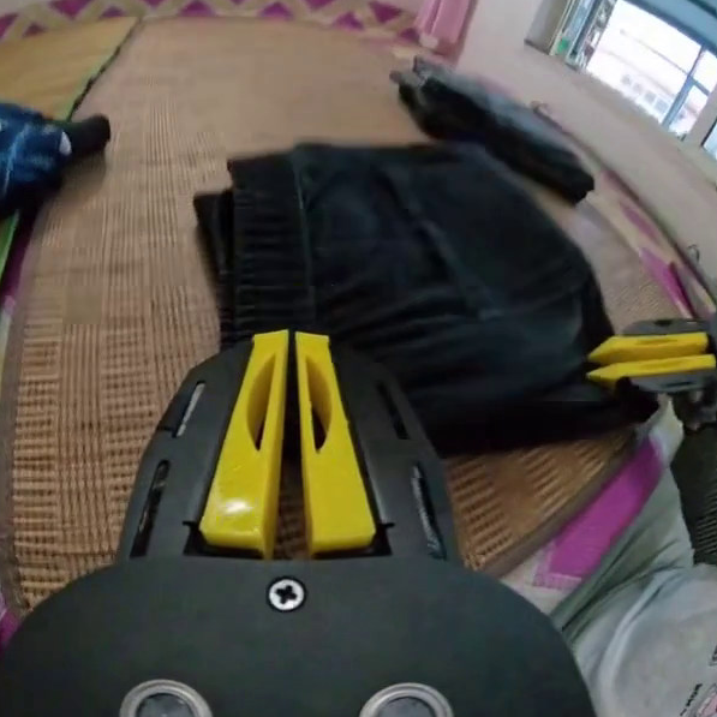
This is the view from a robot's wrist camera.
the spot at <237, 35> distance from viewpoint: 29.9 inches
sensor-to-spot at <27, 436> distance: 5.5 inches
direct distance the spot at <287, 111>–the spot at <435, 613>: 23.6 inches
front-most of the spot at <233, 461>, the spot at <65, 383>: the spot at <233, 461>
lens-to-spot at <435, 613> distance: 1.9 inches
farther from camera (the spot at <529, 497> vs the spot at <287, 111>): the spot at <287, 111>
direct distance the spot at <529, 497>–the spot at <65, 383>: 13.3 inches
